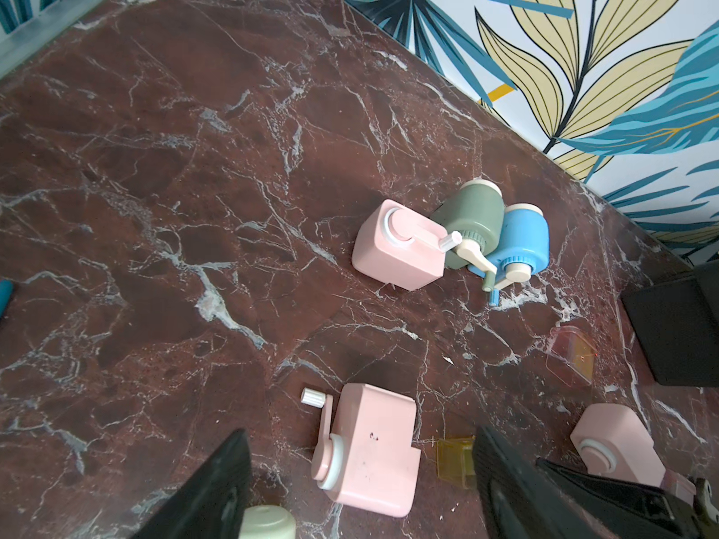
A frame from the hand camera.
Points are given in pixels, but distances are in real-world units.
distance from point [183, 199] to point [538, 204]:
50.6cm
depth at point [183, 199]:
27.8cm
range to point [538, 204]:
49.3cm
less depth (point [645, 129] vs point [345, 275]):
point [345, 275]
